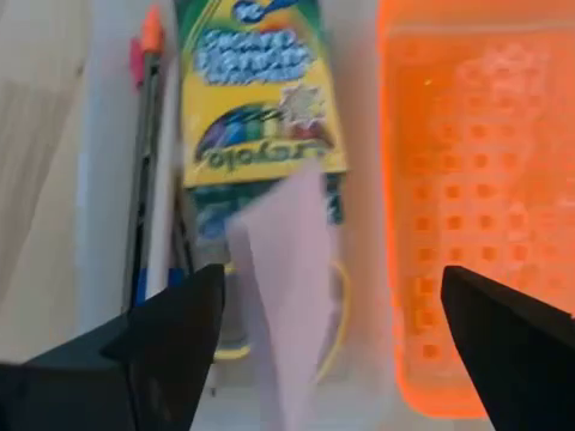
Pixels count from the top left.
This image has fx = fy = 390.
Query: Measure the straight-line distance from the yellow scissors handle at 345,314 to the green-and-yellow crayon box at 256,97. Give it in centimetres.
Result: About 11.6cm
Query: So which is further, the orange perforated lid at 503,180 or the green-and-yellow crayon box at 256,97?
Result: The orange perforated lid
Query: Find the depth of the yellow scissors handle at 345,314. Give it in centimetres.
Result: About 20.3cm
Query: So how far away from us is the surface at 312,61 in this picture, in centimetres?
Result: About 17.7cm
